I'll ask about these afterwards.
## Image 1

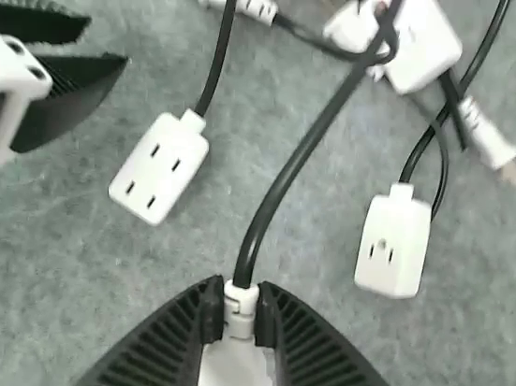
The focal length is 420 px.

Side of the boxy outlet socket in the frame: right.
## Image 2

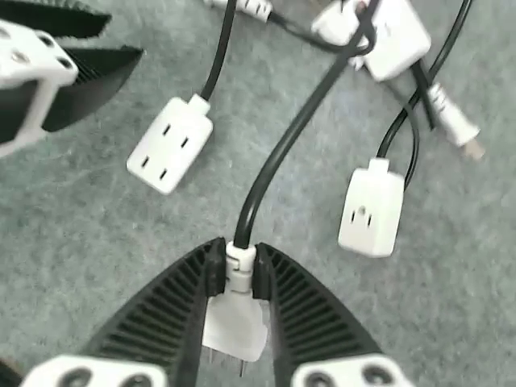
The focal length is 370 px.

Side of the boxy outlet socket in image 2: right.
